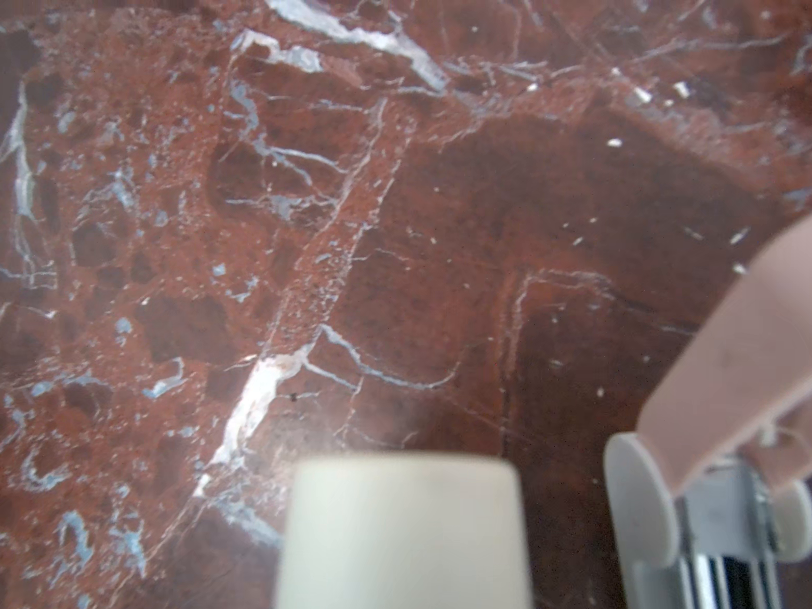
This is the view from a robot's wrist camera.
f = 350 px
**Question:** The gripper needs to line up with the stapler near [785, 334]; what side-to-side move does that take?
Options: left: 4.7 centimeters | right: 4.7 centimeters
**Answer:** right: 4.7 centimeters

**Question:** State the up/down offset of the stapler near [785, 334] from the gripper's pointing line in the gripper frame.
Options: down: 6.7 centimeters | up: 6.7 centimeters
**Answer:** up: 6.7 centimeters

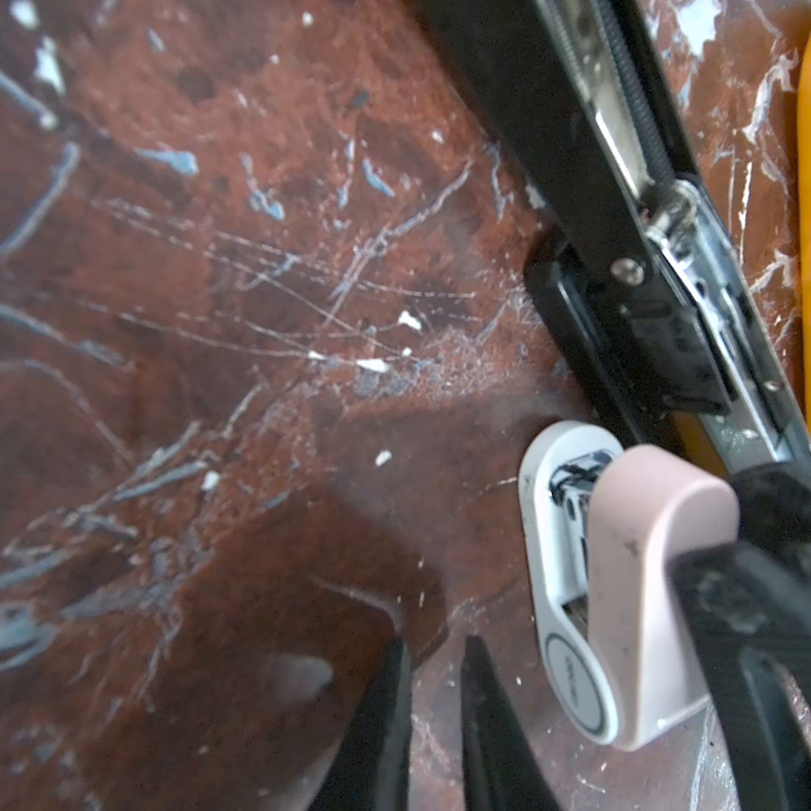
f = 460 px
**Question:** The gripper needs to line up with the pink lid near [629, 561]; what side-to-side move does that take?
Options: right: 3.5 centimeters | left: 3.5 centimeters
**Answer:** right: 3.5 centimeters

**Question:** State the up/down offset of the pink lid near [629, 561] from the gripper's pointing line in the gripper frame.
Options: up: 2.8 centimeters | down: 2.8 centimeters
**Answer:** up: 2.8 centimeters

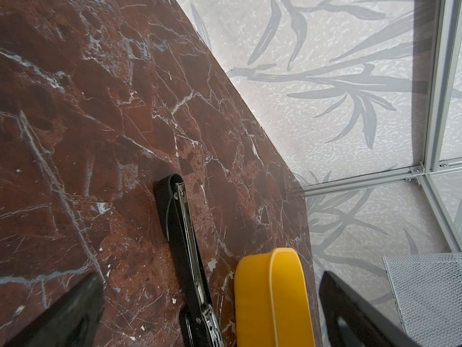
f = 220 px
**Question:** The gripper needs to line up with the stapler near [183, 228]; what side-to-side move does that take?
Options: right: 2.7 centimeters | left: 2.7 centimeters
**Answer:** left: 2.7 centimeters

